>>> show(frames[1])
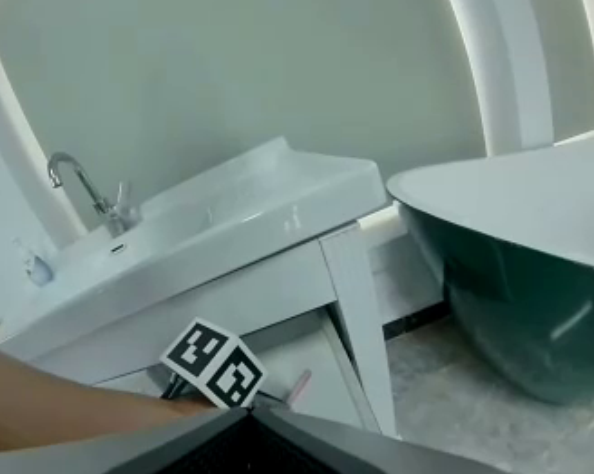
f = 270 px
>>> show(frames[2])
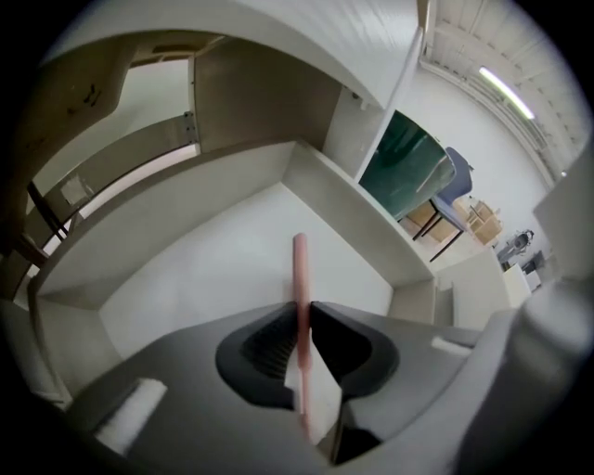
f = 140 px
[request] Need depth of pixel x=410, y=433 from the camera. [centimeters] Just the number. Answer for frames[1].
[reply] 69
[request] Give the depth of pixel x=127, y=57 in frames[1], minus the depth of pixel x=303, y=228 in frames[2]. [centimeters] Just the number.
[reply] 53
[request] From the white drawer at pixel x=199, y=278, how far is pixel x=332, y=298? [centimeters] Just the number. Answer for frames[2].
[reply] 13
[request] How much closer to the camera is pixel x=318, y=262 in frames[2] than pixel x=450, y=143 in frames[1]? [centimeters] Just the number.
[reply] 84
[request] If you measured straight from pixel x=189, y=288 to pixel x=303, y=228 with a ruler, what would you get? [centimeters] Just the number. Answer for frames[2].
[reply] 12
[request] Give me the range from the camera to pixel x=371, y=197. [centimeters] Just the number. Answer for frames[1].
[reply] 31
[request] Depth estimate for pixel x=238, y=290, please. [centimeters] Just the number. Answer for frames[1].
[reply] 31
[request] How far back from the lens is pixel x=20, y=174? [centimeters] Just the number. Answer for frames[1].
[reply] 60
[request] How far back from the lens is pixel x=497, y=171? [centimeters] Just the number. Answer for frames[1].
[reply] 78
